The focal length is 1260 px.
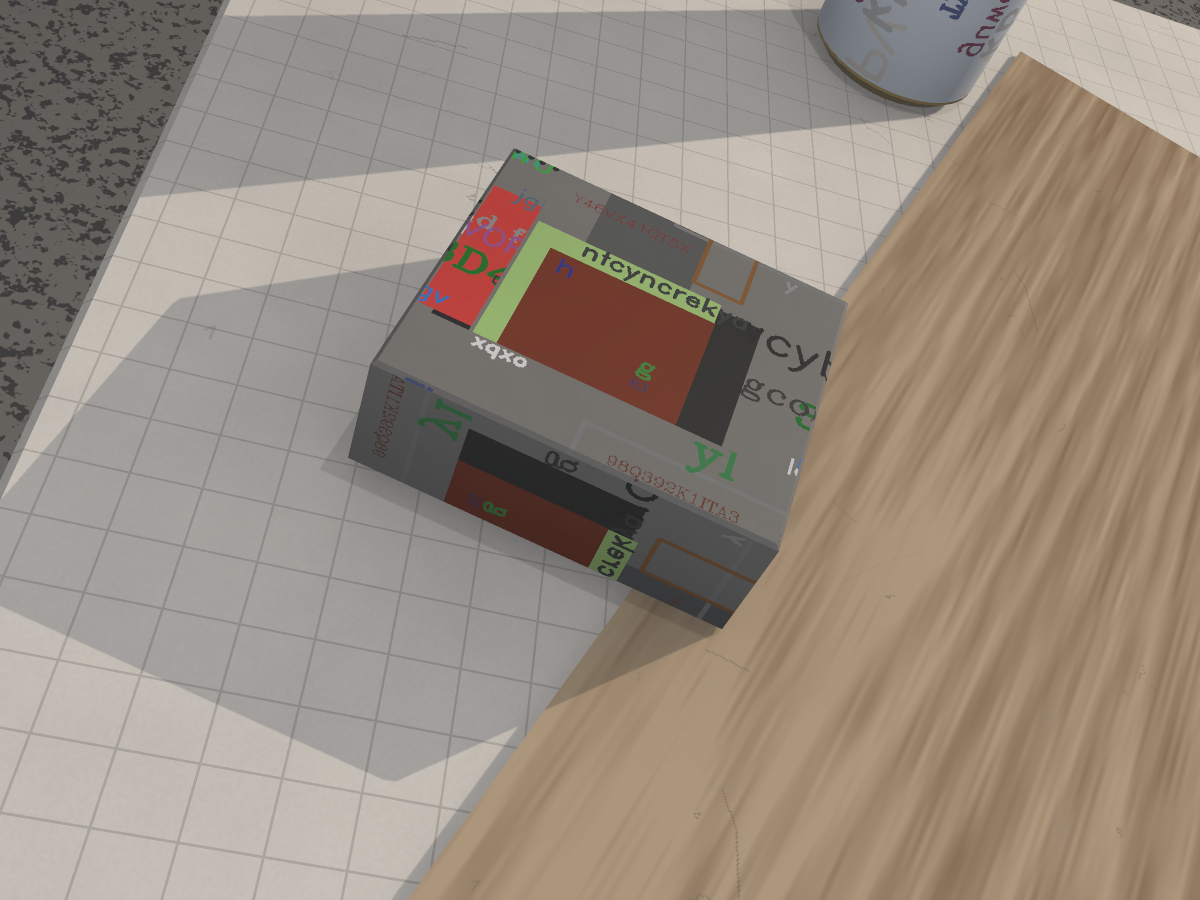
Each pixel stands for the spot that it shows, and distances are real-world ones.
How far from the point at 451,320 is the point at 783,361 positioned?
0.066 meters

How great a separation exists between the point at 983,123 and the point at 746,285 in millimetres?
167

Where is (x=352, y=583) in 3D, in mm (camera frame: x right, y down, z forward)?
(-44, 24, 225)

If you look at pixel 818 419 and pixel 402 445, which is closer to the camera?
pixel 402 445

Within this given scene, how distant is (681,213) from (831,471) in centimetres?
8.3

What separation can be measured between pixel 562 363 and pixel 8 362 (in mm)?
1010

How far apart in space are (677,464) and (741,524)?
16 mm

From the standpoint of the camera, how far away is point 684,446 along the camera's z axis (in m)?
0.226

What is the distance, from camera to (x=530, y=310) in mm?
236

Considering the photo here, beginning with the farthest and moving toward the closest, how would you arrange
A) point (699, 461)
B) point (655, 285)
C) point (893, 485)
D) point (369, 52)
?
1. point (369, 52)
2. point (893, 485)
3. point (655, 285)
4. point (699, 461)

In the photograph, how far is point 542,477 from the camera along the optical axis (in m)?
0.224

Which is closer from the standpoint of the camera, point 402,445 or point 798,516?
point 402,445

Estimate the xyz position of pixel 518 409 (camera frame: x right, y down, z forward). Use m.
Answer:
(-0.014, -0.007, 0.220)

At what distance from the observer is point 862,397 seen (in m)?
0.292

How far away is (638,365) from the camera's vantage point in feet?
0.773

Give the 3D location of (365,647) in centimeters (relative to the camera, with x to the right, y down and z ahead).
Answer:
(-4.1, 3.4, 21.8)

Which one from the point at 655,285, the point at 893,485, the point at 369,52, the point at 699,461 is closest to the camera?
the point at 699,461

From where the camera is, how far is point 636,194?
317 millimetres

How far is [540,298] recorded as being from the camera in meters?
0.239

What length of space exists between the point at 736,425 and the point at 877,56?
0.184 meters

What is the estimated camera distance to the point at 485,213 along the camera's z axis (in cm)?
24.9

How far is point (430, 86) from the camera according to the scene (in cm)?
31.9

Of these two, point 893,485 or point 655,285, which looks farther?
point 893,485
